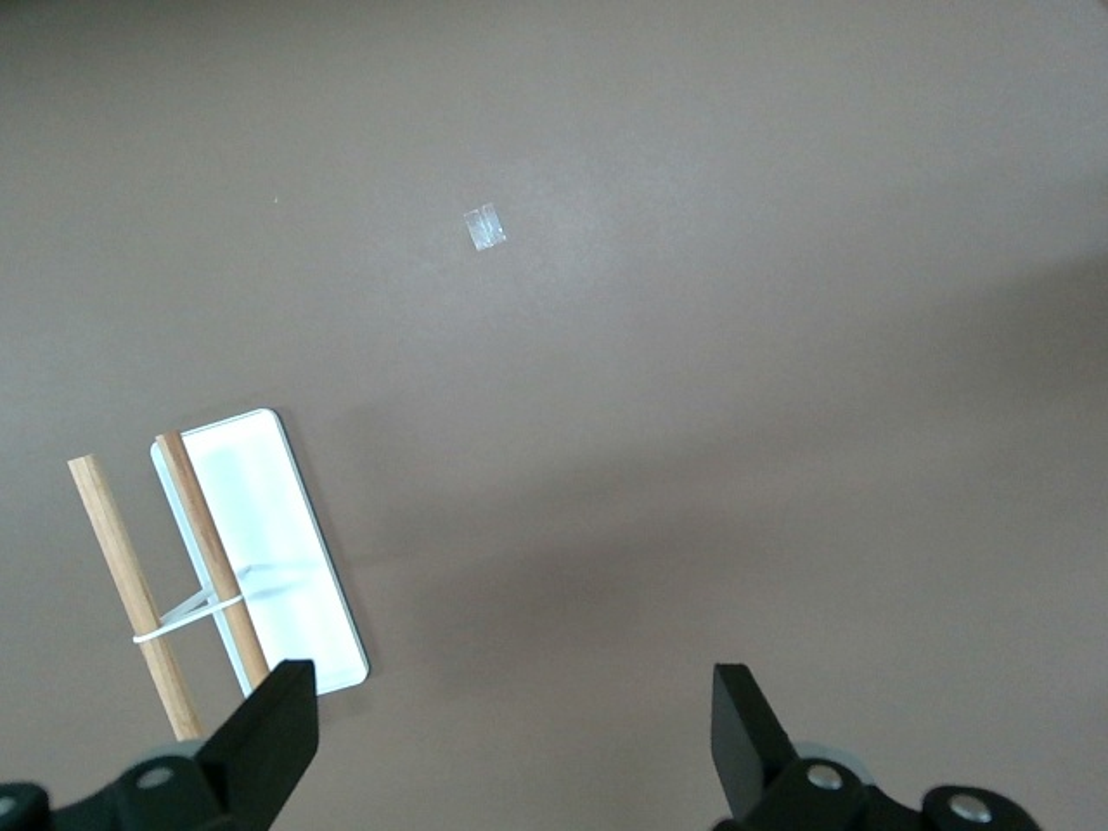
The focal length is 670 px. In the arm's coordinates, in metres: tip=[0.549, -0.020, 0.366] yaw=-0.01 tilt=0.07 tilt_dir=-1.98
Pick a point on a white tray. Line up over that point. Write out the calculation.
White tray: pixel (270, 535)
Where the gripper would land: (559, 429)
Error right in the image ≈ -0.236 m
Error up in the image ≈ -0.082 m
Image right, in the arm's axes = (cos(yaw), sin(yaw)) = (cos(-0.01), sin(-0.01)) = (1.000, -0.010)
Image up, in the arm's axes = (-sin(yaw), cos(yaw)) = (0.010, 1.000)
Move = error right * image right + error up * image up = -0.236 * (1.000, -0.010) + (-0.082) * (0.010, 1.000) = (-0.237, -0.080) m
New position = tip + move = (0.549, -0.020) + (-0.237, -0.080) = (0.312, -0.100) m
Length of the move = sqrt((-0.237)^2 + (-0.080)^2) = 0.250 m
Lined up before moving (within 0.02 m)? 0.250 >= 0.02, so no
